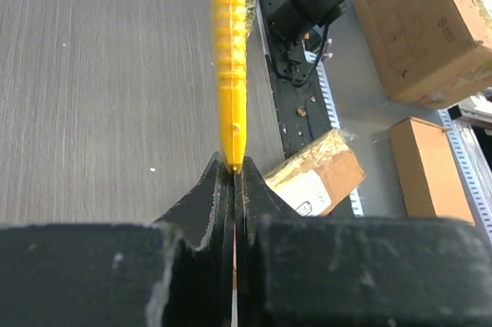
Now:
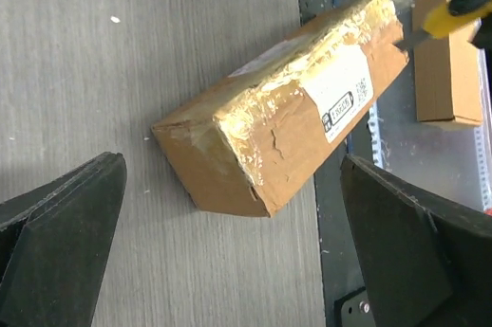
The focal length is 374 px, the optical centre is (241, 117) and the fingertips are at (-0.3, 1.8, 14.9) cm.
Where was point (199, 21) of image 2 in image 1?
[206, 164]
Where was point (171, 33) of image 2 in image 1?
[188, 174]
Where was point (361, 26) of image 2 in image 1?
[315, 156]
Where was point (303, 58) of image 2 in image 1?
[268, 180]
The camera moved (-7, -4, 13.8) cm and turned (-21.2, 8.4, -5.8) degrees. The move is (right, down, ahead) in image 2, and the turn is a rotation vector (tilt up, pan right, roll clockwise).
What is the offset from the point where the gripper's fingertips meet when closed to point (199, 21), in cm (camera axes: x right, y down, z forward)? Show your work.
Match in image 1: (206, 164)
Lens distortion: small
With the camera's turn undone = (206, 164) rotated by (21.2, -8.4, 5.8) degrees = (150, 16)
Disparity in x = 150 − 199 = -49 px
Pixels from centre = 150 − 241 = -91 px
Depth = (focal length × move right − pixels from centre × move ahead) ÷ disparity = (374 × (-7) − (-91) × 13.8) ÷ (-49) = (-2618 − (-1255.8)) ÷ (-49) = -1362.2 ÷ (-49) = 27.8 cm
Right of the camera = (x − centre x) × depth ÷ focal length = (199 − 241) × 27.8 ÷ 374 = -3.1 cm
Down from the camera = (y − centre y) × depth ÷ focal length = (21 − 117) × 27.8 ÷ 374 = -7.1 cm
Offset = (right, down, depth) − fingertips = (-3.1, -7.1, 27.8) − (-0.3, 1.8, 14.9) = (-2.8, -8.9, 12.9) cm
If I closed now, would that point be between the fingertips? no
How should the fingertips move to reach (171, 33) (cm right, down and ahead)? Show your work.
Match in image 1: (188, 174)
Lens distortion: small
With the camera's turn undone = (188, 174) rotated by (21.2, -8.4, 5.8) degrees = (130, 24)
Disparity in x = 130 − 171 = -41 px
Pixels from centre = 130 − 241 = -111 px
Depth = (focal length × move right − pixels from centre × move ahead) ÷ disparity = (374 × (-7) − (-111) × 13.8) ÷ (-41) = (-2618 − (-1531.8)) ÷ (-41) = -1086.2 ÷ (-41) = 26.5 cm
Right of the camera = (x − centre x) × depth ÷ focal length = (171 − 241) × 26.5 ÷ 374 = -5.0 cm
Down from the camera = (y − centre y) × depth ÷ focal length = (33 − 117) × 26.5 ÷ 374 = -6.0 cm
Offset = (right, down, depth) − fingertips = (-5.0, -6.0, 26.5) − (-0.3, 1.8, 14.9) = (-4.7, -7.8, 11.6) cm
If I closed now, would that point be between the fingertips? no
